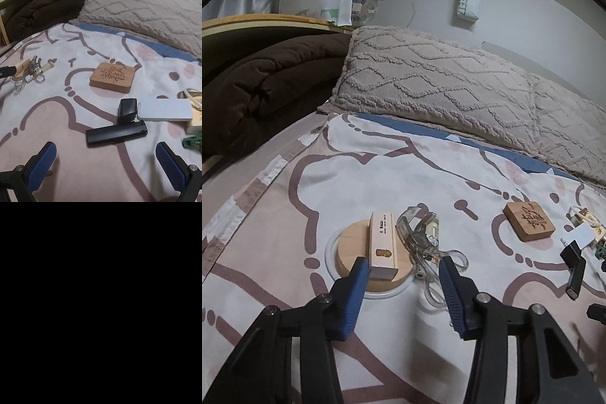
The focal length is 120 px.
Input: What is the depth value of the yellow box at 201,115, in metres?
Output: 0.123
Input: If I'm looking through this camera, how far away is the carved wooden block at 113,77, in metres?
Output: 0.204
Input: What is the depth value of pixel 141,63, in metres?
Output: 0.255
Input: Based on this photo, what's the distance between the yellow box at 201,115 and the black cap at 127,110, in metres?
Output: 0.113
Input: what depth is the black cap at 127,110 at
Report lengths in metres.
Output: 0.145
Input: Which object, pixel 14,64 or the white power bank at 165,111, has more distance to the camera?
Output: pixel 14,64
Input: What's the distance from my viewpoint to pixel 168,22, in metres?
Output: 0.332
Input: Tell me if pixel 24,73 is beyond 0.096 m from the camera. Write 1 for yes and 0 for no.
Output: 1
